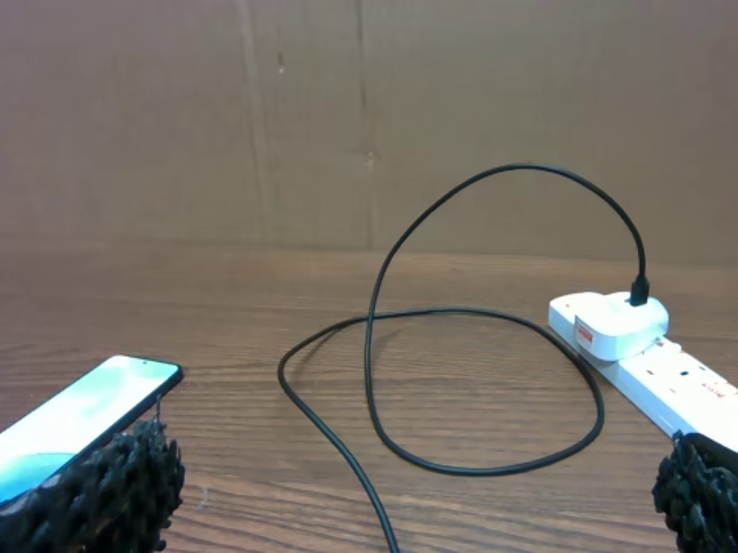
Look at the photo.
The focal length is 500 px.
Prompt: Please estimate how far the phone lies ahead of the gripper tips along its pointing axis. Measure in centimetres.
Response: 20.3

Prompt: Would you need to slide right to line up with the phone? (yes/no)
Response: No

